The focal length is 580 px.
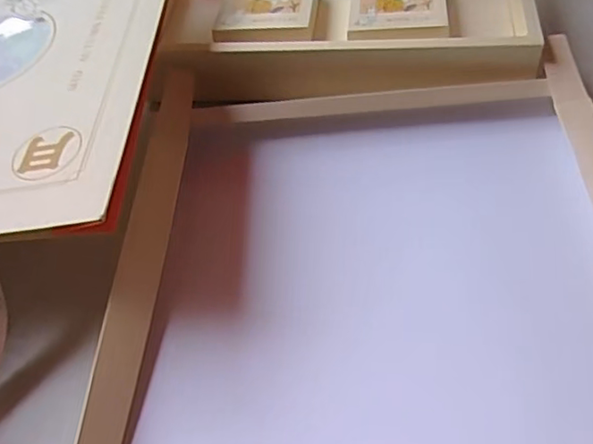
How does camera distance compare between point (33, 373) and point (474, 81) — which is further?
point (474, 81)

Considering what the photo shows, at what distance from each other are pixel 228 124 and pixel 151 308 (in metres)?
0.164

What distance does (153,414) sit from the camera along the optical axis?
36.8 centimetres

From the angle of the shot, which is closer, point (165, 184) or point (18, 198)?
point (18, 198)

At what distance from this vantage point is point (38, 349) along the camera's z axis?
415 millimetres

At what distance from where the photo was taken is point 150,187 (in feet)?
1.437

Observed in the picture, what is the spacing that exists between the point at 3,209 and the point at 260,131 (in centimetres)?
20.6

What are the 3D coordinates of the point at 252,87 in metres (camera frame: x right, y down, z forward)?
(-0.037, -0.116, 0.499)

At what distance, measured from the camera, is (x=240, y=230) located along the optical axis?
1.457ft

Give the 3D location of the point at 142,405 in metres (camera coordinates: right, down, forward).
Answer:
(-0.095, 0.113, 0.369)

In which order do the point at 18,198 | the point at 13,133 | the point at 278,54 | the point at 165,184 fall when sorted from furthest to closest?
the point at 278,54 > the point at 165,184 > the point at 13,133 > the point at 18,198

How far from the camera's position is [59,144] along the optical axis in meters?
0.366

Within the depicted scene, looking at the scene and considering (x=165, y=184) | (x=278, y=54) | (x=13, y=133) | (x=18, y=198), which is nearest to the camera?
(x=18, y=198)

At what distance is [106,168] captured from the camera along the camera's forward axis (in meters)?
0.341

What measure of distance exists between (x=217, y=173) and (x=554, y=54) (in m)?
0.288

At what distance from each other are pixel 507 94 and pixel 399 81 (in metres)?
0.092

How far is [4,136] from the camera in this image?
14.87 inches

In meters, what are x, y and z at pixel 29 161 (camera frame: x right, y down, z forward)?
(-0.163, -0.037, 0.365)

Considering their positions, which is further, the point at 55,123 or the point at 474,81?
the point at 474,81

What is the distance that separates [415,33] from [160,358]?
0.332 m

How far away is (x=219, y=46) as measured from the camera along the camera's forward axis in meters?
0.485

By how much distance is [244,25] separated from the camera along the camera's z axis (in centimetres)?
50.6

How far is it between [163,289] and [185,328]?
0.102 feet
